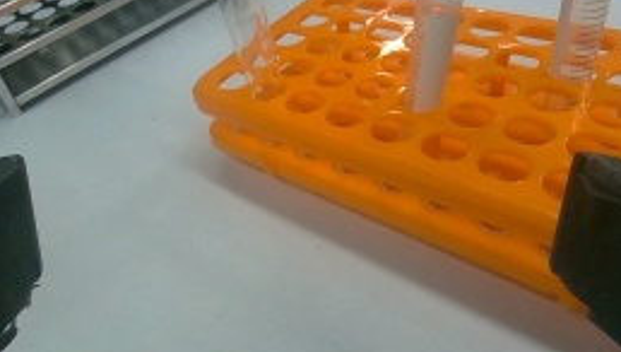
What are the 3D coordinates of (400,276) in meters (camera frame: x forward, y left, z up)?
(0.222, -0.037, -0.041)

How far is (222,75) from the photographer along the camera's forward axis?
26.6 centimetres

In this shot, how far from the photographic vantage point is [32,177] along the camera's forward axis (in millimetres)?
303

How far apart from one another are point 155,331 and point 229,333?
0.107ft

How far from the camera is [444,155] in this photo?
8.36 inches

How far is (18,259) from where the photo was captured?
7.8 cm

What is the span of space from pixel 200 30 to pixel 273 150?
209 mm

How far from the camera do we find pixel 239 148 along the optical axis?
263mm

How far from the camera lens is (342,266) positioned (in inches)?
9.00

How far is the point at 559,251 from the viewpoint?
0.09 m

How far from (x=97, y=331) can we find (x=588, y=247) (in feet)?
0.65

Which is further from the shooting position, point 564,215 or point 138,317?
point 138,317

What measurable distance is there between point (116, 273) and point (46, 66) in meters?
0.20

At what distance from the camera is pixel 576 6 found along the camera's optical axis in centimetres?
21.0

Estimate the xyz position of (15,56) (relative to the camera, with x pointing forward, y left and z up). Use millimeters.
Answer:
(339, 202, 82)

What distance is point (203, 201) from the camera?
0.27m

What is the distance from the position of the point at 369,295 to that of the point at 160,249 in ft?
0.34

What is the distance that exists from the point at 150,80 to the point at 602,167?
1.095 ft

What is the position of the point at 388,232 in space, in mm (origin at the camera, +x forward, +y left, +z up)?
(239, -34, -25)

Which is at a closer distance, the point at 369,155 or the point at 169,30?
the point at 369,155

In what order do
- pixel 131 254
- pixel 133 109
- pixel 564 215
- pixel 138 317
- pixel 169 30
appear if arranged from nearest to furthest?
pixel 564 215 < pixel 138 317 < pixel 131 254 < pixel 133 109 < pixel 169 30

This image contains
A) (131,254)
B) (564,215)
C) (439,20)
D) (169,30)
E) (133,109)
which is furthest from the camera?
(169,30)
